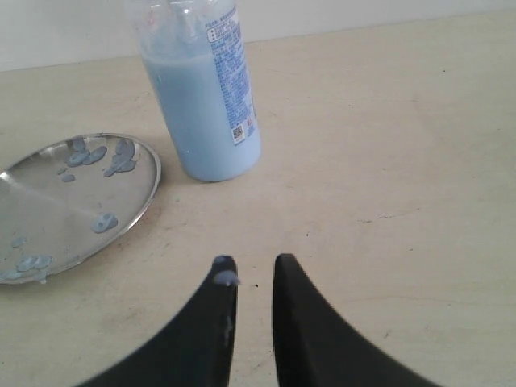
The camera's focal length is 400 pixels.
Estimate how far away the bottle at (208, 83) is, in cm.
34.5
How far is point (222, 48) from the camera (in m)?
0.313
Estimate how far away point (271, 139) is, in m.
0.428
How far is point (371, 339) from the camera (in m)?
0.248
